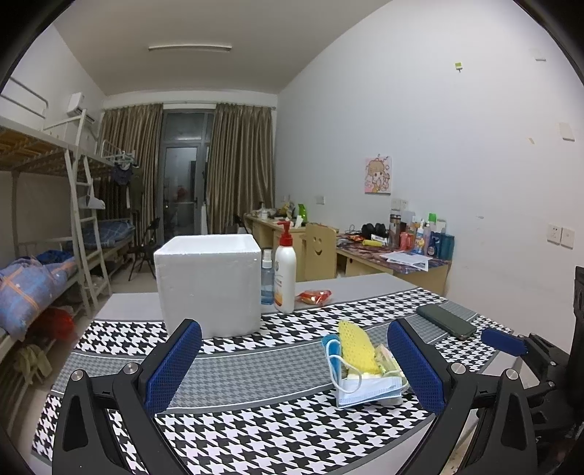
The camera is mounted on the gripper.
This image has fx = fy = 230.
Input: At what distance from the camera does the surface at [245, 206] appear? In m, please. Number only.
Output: 3.81
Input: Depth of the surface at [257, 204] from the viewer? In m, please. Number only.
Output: 3.89
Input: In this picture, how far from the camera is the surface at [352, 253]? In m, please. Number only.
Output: 1.14
